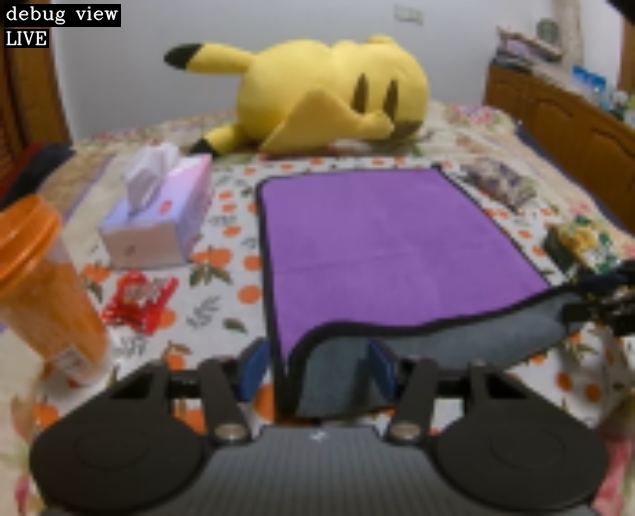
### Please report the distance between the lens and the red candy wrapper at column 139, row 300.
220mm

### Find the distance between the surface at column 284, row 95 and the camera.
434mm

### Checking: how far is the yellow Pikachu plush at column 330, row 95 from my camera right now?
393mm

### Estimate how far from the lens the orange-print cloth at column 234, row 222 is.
326mm

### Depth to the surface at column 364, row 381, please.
167mm

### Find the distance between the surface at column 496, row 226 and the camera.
333mm

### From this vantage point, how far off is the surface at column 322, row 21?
1100mm

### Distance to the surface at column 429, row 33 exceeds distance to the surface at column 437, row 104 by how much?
359mm

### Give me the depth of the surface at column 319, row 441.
57mm

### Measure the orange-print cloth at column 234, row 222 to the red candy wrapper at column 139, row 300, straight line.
146mm

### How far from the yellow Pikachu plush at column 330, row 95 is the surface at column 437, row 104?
647mm

